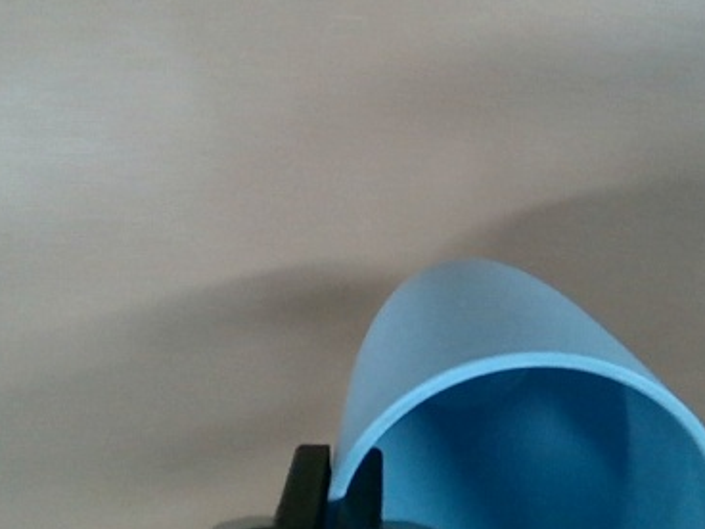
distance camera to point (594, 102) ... 29.2cm
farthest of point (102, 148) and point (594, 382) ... Point (102, 148)
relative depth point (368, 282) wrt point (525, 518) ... 11.8cm
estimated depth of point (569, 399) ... 20.8cm
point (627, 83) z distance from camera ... 29.1cm
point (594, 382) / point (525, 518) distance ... 4.0cm
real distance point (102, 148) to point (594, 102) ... 19.6cm
